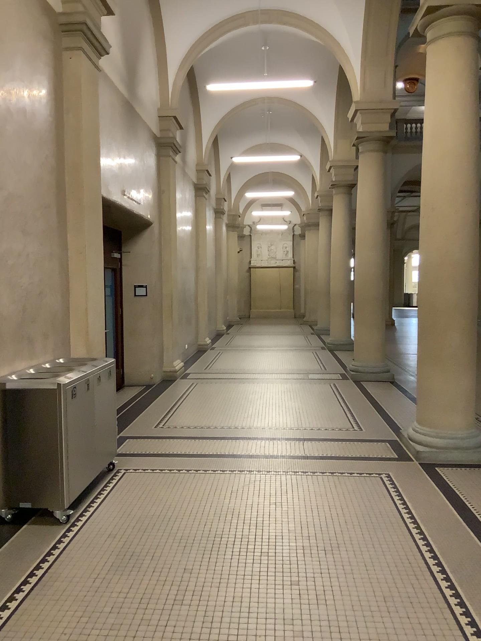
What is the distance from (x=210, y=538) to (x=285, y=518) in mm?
584

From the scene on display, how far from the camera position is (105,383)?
4320 millimetres

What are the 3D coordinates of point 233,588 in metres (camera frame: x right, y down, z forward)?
(-0.04, 1.49, 2.88)

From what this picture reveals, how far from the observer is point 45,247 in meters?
4.64

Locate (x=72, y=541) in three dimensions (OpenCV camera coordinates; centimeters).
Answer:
(-107, 146, 343)

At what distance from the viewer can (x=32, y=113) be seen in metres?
4.27

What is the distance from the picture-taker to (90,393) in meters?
4.11

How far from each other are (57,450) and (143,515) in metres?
0.76

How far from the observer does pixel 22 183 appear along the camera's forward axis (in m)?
4.20

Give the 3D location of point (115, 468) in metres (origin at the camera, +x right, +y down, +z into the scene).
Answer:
(-1.10, 1.37, 4.70)

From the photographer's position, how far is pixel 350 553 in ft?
10.6

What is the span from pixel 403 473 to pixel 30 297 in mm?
3461

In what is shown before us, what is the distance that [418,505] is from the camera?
3.91 metres

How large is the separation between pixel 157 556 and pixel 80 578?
0.47m

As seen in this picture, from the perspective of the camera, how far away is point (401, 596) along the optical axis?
2.80 metres

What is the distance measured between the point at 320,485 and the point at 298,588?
147 cm

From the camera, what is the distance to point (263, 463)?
15.8 ft
